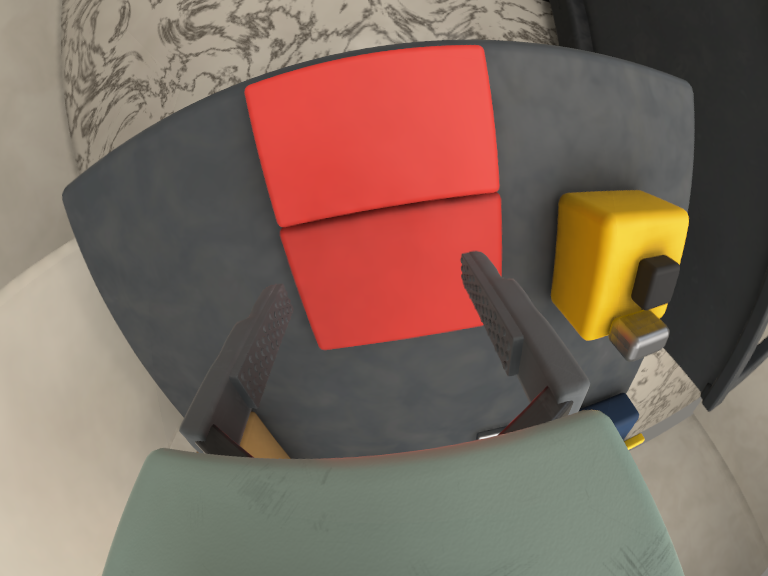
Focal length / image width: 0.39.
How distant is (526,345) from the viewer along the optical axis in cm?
7.5

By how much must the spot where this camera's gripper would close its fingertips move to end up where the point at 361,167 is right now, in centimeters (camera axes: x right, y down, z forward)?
(-0.7, -6.1, 1.3)

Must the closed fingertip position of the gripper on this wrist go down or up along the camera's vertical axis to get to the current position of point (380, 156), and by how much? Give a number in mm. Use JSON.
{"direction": "up", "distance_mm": 66}

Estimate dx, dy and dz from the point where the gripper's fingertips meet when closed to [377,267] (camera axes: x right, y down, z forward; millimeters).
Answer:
(1, -11, 53)

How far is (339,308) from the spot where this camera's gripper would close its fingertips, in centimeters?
7.4

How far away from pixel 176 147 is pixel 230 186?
52mm

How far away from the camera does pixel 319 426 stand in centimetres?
29.1

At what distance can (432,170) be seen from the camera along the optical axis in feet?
0.490

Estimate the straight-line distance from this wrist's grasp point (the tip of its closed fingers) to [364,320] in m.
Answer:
0.078

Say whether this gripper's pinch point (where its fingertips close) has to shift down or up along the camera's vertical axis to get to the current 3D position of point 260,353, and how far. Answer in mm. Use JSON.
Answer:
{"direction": "down", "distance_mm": 26}

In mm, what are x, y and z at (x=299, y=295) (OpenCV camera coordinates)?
(-61, 5, 210)

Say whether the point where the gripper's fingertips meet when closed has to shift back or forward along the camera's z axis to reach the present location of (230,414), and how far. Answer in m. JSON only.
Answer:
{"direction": "back", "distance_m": 0.058}

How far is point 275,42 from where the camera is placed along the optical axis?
0.693 metres

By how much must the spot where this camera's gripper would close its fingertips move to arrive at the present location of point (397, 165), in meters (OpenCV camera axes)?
(0.012, -0.062, 0.013)

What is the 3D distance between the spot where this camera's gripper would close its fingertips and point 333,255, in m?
0.058

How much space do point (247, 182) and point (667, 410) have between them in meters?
3.892

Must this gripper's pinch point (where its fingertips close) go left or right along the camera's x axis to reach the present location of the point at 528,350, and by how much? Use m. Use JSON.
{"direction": "right", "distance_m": 0.044}

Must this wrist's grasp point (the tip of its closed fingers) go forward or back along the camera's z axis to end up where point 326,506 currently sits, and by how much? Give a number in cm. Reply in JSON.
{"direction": "back", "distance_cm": 10.3}

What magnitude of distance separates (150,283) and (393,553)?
0.878 ft

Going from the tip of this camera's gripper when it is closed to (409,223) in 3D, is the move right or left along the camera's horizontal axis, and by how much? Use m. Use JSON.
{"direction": "right", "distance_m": 0.020}
